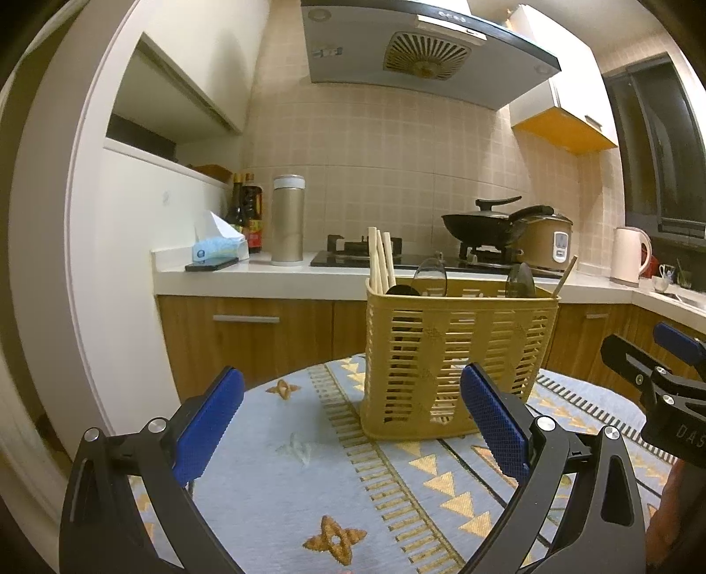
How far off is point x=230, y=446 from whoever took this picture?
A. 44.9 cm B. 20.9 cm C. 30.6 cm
B
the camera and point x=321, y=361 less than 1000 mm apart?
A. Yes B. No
A
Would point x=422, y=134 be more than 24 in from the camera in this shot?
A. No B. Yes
B
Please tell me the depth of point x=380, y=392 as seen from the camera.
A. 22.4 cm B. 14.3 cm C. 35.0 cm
A
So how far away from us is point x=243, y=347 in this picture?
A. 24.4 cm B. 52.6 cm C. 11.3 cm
B
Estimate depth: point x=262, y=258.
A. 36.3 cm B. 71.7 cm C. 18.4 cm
B
